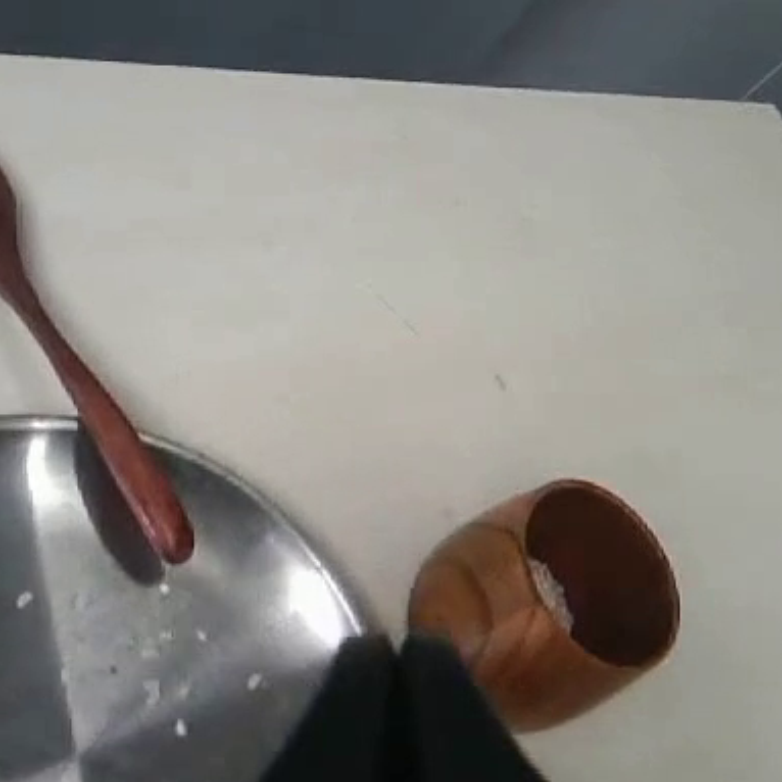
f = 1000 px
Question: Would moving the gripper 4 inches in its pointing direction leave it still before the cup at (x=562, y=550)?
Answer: yes

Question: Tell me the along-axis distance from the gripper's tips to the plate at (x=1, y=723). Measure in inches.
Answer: 5.1 inches

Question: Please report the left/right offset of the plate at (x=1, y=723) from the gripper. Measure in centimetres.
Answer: left by 10.6 centimetres

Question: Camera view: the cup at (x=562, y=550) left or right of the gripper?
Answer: right

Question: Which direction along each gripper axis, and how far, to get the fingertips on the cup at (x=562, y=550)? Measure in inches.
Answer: right by 2.5 inches, down by 3.6 inches, forward by 9.0 inches

